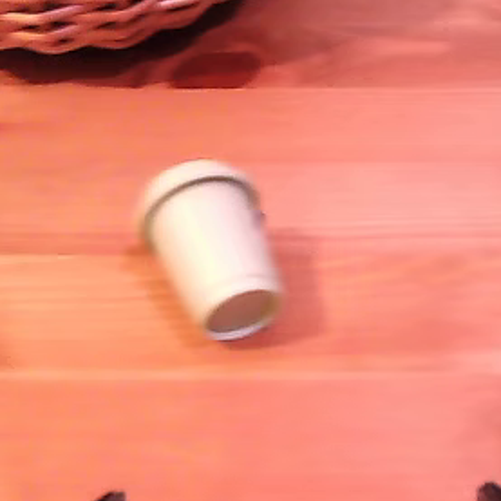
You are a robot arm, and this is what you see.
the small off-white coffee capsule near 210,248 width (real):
29 millimetres
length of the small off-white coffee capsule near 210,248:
50 millimetres
